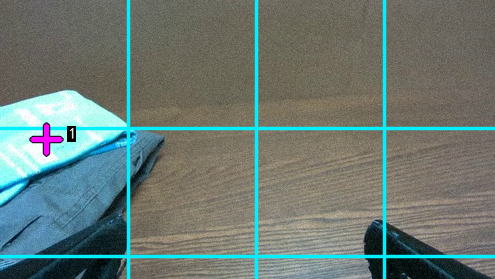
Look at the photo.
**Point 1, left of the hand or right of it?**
left

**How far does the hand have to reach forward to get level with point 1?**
20.5 centimeters

